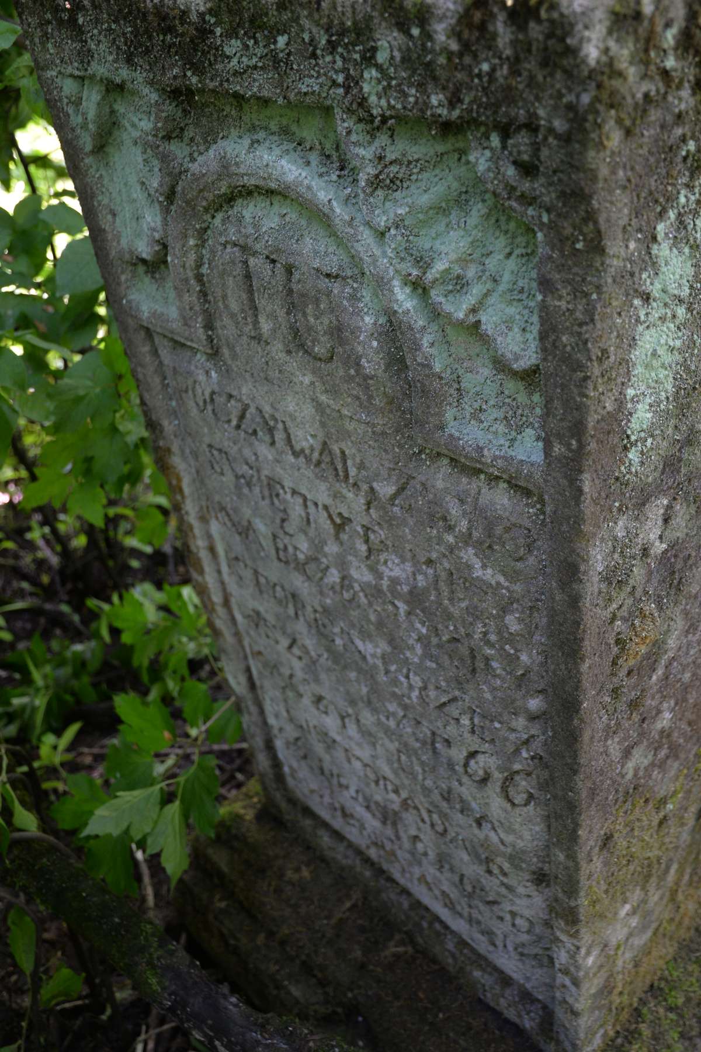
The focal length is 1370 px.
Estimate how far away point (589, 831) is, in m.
0.940
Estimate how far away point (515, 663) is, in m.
0.905
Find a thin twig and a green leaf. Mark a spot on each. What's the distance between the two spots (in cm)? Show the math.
Thin twig: pixel (145, 882), depth ≈ 145.4 cm
Green leaf: pixel (170, 841), depth ≈ 119.3 cm
Gap in the image plane ≈ 11.9 cm
Depth gap = 145.4 - 119.3 = 26.1 cm
Straight-line distance = √(gap in the image plane² + depth gap²) = √(11.9² + 26.1²) = 28.7 cm
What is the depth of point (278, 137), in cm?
85.6
